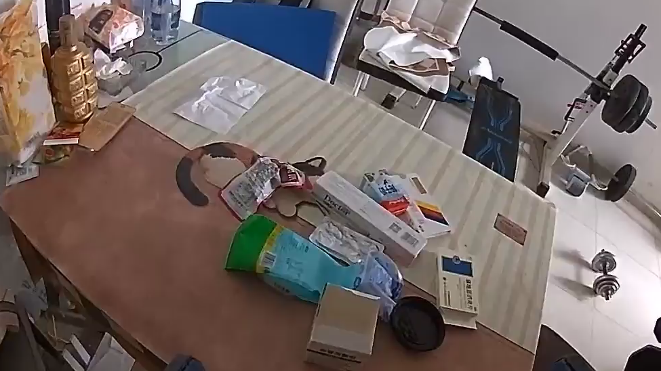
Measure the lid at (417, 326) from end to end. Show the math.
Physical span ≈ 8.5 cm
Endpoints: (417, 296), (417, 351)
Apparent span = 351 − 296 = 55 px
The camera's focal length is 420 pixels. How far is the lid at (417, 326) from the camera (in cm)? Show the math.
Distance from the camera = focal length × physical span ÷ apparent span = 420 × 8.5 ÷ 55 = 64.9 cm
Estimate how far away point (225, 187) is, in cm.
65.7
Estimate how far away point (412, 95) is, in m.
2.333
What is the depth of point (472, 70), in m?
2.315
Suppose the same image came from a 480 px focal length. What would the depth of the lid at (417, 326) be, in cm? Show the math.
Distance from the camera = focal length × physical span ÷ apparent span = 480 × 8.5 ÷ 55 = 74.2 cm
